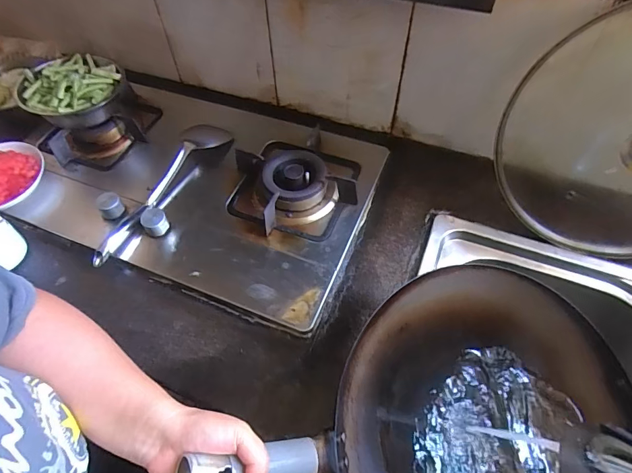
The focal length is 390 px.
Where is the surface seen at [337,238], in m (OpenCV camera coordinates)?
(0.035, 0.004, 0.648)

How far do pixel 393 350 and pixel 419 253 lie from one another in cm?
19.1

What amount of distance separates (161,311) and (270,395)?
0.698 feet

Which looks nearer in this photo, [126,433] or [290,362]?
[126,433]

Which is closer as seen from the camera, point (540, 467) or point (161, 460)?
point (161, 460)

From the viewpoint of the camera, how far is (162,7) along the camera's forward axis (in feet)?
2.45

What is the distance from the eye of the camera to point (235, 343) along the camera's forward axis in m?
0.56

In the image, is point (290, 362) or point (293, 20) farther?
point (293, 20)

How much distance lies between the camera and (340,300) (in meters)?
0.60

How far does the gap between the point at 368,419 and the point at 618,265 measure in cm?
46.4

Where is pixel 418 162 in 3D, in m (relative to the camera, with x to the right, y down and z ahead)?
(0.200, -0.145, 0.781)

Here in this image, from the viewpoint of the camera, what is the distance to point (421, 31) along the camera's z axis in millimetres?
585

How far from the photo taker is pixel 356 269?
0.63m

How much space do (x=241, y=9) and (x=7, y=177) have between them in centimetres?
50.9

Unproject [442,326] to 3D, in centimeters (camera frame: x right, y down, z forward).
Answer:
(17.3, 12.5, 54.2)

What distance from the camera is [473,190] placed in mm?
695

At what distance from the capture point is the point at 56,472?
274mm

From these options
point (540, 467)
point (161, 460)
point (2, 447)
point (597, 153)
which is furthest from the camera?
point (597, 153)

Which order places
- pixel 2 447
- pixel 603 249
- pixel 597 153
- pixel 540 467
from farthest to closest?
pixel 597 153, pixel 603 249, pixel 540 467, pixel 2 447

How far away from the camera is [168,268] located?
2.024 ft

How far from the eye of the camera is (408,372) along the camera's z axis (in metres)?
0.52

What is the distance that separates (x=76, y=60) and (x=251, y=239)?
484mm

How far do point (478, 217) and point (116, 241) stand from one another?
2.020ft
